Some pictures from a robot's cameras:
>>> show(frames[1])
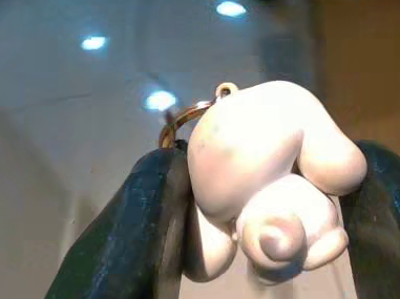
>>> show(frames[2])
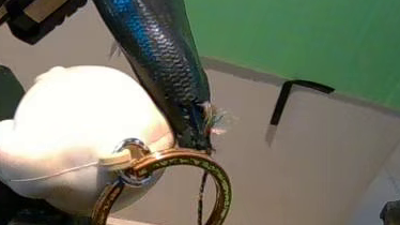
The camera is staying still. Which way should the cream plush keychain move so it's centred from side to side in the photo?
right
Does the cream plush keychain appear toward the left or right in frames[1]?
right
